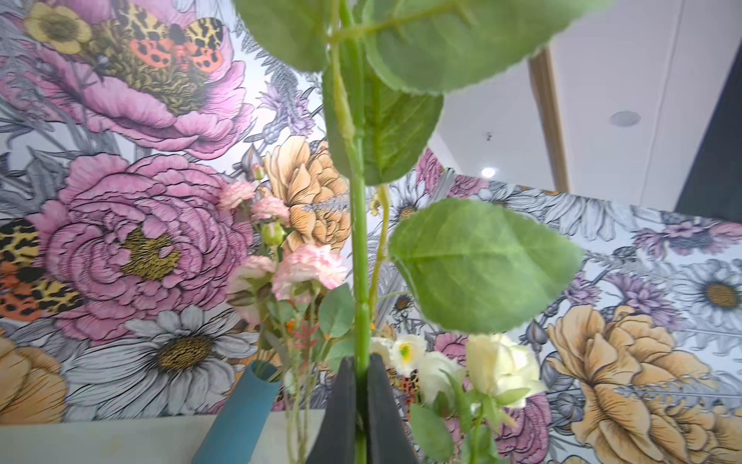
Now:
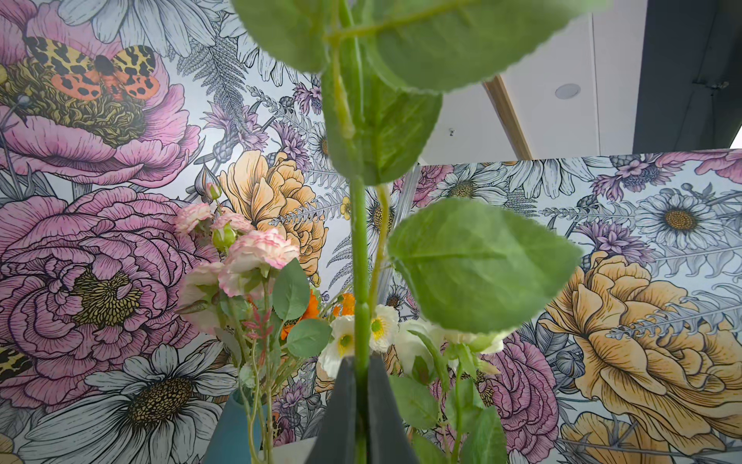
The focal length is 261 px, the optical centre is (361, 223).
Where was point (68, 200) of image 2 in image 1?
[130, 160]
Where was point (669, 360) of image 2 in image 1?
[673, 430]
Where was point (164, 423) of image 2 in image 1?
[183, 372]
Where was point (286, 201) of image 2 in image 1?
[321, 189]
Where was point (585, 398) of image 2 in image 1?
[578, 443]
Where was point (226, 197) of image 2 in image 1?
[267, 178]
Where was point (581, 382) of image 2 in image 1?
[577, 427]
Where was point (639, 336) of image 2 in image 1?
[647, 399]
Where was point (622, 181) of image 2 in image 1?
[667, 240]
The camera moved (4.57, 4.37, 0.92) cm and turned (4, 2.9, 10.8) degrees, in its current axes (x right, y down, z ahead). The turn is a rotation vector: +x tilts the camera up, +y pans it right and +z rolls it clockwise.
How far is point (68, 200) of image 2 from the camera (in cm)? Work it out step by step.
Match in image 1: (130, 160)
Lens distortion: small
Corrected for the turn = (130, 160) rotated by (-4, -2.9, -10.8) degrees = (101, 223)
Disparity in x = 101 - 68 = 33 px
Pixels from centre = 101 - 361 = -260 px
Depth = (focal length * move right - pixels from centre * move ahead) / disparity = (261 * 4.57 - (-260) * 0.92) / 33 = (1192.77 - (-239.2)) / 33 = 1431.97 / 33 = 43.4 cm
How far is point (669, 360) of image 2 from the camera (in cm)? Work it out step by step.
Match in image 1: (673, 430)
Lens distortion: small, but non-square pixels can throw off triangulation
Depth ~ 50.0 cm
